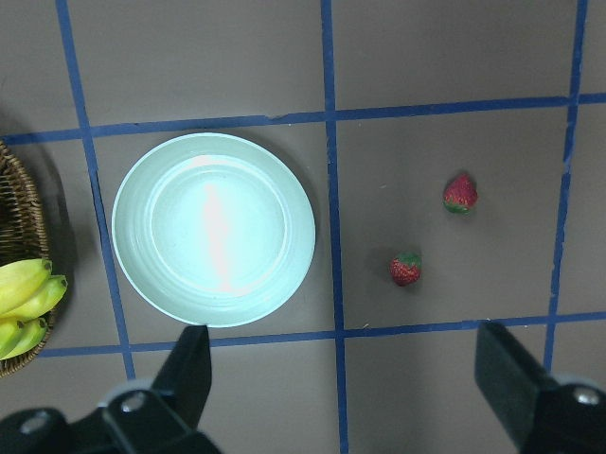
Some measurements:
Claim one: the plate seen at <213, 227> is longer than the small red strawberry seen at <404, 267>. Claim two: the plate seen at <213, 227> is shorter than the small red strawberry seen at <404, 267>. Which one can be rejected, claim one or claim two?
[a] claim one
[b] claim two
[b] claim two
From the point of view of a person staring straight into this camera, is the small red strawberry seen at <404, 267> toward their left or right?
[a] left
[b] right
[a] left
If a slot were just wide enough for the plate seen at <213, 227> to pass through, could the small red strawberry seen at <404, 267> pass through it too?
[a] no
[b] yes
[b] yes
